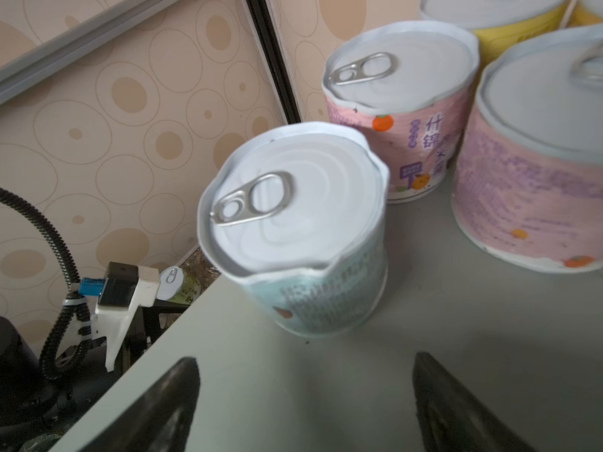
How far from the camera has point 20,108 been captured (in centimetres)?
40.0

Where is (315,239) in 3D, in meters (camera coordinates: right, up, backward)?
(0.005, -0.004, -0.085)

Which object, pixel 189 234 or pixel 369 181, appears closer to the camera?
pixel 369 181

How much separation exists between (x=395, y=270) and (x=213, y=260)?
92 millimetres

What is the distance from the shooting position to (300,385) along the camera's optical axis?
117 mm

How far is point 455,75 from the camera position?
110 millimetres

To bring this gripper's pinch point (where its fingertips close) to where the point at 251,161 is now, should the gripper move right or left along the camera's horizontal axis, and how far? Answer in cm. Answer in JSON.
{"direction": "left", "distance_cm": 2.3}

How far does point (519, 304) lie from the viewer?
0.109m

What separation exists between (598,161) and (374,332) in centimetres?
9.6

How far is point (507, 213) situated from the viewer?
0.335 feet

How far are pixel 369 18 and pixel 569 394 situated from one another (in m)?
0.520

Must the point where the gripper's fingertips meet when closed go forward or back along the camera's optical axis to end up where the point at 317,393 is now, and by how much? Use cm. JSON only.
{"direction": "forward", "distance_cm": 1.8}

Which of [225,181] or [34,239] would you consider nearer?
[225,181]

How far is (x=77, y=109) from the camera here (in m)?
0.445

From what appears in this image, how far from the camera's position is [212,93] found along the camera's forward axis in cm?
59.1

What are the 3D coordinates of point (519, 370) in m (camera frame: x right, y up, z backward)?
(0.085, -0.053, -0.098)

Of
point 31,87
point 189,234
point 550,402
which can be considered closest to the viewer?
point 550,402

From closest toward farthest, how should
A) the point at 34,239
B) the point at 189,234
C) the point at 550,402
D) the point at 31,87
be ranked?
the point at 550,402 → the point at 31,87 → the point at 34,239 → the point at 189,234

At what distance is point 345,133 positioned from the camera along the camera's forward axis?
10.7 centimetres

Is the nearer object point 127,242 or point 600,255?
point 600,255

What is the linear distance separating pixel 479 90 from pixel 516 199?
42 mm

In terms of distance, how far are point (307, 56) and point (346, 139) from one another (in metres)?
0.584

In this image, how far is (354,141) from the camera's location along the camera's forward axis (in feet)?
0.344

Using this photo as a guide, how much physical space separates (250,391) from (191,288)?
499 mm

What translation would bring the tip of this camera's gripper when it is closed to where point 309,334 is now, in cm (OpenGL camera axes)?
(0.3, 0.0, -3.0)

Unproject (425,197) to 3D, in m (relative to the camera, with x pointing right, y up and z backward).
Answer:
(0.075, 0.016, -0.152)

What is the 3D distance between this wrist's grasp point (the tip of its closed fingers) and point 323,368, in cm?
2.8
